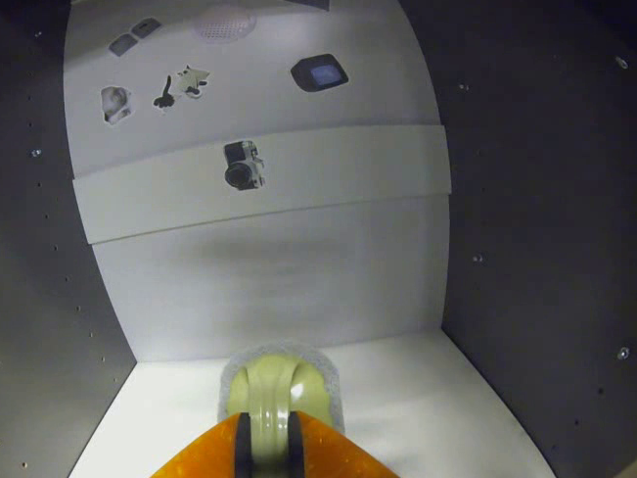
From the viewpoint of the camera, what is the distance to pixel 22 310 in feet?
0.483

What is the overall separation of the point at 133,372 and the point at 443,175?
1.237 ft

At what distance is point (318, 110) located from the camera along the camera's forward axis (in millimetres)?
261

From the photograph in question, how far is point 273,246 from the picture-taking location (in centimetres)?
27.3

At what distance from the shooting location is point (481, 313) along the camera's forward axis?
24.0cm

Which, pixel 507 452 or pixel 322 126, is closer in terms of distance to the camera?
pixel 507 452

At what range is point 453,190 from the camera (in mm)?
273

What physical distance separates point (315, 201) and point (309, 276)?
76 millimetres

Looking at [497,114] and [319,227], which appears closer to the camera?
[497,114]

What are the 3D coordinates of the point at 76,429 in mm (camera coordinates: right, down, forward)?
(-186, 168, 153)

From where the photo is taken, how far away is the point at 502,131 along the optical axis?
18.8 cm

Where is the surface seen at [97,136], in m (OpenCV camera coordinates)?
(-0.202, -0.122, 0.239)

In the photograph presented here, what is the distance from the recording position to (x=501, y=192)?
20.6 centimetres

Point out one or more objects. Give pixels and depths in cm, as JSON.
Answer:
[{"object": "back wall", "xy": [272, 276], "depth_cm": 27.9}, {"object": "horizontal white rail", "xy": [340, 173], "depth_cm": 26.5}]

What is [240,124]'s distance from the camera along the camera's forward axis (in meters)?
0.256

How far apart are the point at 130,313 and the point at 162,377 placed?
8.2 cm

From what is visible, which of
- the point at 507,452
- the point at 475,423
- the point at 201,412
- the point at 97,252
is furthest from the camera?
the point at 97,252

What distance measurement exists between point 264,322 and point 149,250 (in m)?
0.133
